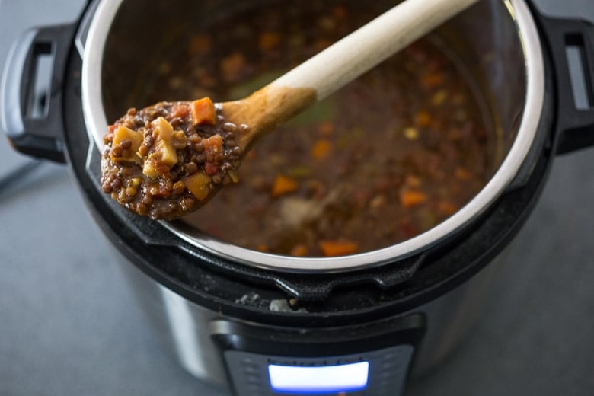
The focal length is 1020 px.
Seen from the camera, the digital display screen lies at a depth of 50 centimeters.
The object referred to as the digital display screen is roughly 5 centimeters long.
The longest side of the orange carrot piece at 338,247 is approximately 2 centimeters.
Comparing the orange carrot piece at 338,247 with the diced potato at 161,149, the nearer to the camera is the diced potato.
